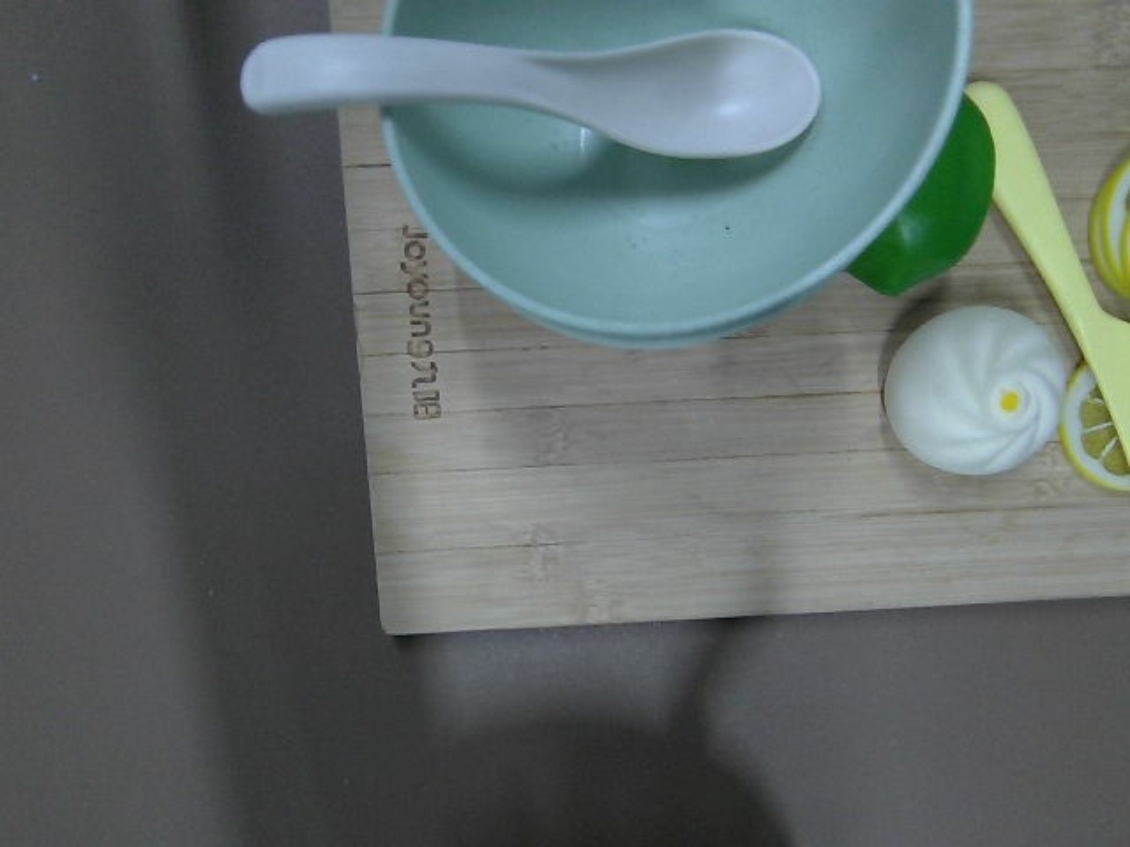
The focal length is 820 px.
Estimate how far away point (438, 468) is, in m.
0.306
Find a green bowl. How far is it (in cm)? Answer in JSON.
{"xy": [618, 246], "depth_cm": 23.7}
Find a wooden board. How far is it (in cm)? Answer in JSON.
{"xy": [571, 480], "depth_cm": 30.8}
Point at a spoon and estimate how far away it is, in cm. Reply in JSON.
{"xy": [715, 92], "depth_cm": 22.6}
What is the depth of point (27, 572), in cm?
32.3
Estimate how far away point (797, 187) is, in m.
0.222
